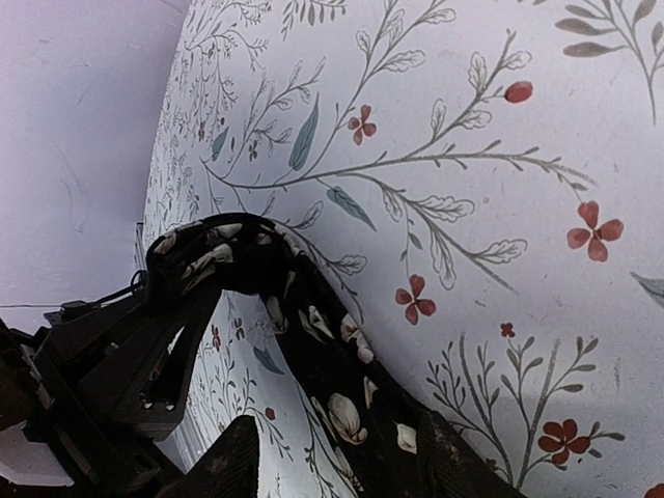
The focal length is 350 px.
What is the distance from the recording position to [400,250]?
0.349ft

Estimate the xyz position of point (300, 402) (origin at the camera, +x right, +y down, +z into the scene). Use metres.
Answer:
(-0.015, 0.071, 0.151)

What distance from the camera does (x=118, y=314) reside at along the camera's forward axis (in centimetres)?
12.7

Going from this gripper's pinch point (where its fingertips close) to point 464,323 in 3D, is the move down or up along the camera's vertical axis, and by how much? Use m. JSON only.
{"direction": "up", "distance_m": 0.032}

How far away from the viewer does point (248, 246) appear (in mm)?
147

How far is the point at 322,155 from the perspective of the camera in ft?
0.451

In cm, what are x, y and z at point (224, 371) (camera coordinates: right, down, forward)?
(-7.6, 8.7, 22.7)

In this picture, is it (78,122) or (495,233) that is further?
(78,122)

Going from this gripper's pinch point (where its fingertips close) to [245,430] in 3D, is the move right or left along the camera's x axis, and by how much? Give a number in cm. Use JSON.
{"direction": "left", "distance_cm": 2.4}

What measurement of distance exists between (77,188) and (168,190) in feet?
0.880

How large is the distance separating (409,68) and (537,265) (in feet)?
0.234

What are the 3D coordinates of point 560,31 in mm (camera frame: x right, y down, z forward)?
(55, -52, 63)

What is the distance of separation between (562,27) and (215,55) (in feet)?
0.883

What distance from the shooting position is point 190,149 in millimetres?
292

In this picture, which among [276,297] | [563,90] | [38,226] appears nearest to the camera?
[563,90]

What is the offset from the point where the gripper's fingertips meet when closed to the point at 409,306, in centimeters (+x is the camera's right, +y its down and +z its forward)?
(2.1, -3.4, 1.0)

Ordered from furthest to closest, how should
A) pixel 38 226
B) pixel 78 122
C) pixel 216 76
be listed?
pixel 38 226 → pixel 78 122 → pixel 216 76

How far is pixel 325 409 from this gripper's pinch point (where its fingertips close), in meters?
0.035

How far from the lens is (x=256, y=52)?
0.189 meters

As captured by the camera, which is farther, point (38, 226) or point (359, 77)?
point (38, 226)

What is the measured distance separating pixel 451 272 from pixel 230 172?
16.3cm

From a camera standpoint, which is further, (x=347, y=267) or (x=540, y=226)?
(x=347, y=267)

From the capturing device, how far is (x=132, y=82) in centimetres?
43.9

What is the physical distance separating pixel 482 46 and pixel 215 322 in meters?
0.226

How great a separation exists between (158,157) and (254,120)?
310mm

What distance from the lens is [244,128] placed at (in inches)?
7.83

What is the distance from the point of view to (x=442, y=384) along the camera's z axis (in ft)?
0.306
